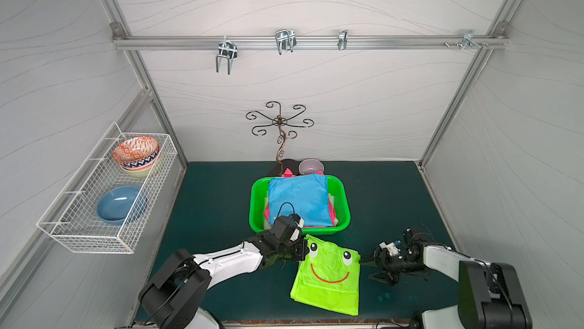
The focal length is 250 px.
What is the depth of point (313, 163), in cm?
115.4
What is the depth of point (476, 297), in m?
0.452
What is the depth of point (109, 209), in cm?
65.9
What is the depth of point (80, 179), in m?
0.644
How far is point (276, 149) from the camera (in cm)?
102.9
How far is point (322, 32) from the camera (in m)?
0.821
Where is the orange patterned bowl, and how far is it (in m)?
(134, 153), 0.746 m
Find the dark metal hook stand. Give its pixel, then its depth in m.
(259, 130), 0.873 m
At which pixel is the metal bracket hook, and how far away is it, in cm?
(467, 39), 77.8 cm
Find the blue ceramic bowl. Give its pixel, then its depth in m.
(119, 205), 0.677 m
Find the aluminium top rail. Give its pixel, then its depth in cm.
(465, 41), 78.4 cm
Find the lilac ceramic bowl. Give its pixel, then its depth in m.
(306, 166), 1.145 m
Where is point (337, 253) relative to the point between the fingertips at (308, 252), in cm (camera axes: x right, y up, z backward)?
10.6, -1.1, -3.4
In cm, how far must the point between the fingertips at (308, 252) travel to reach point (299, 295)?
14.2
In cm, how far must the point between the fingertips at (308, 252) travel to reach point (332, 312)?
20.2
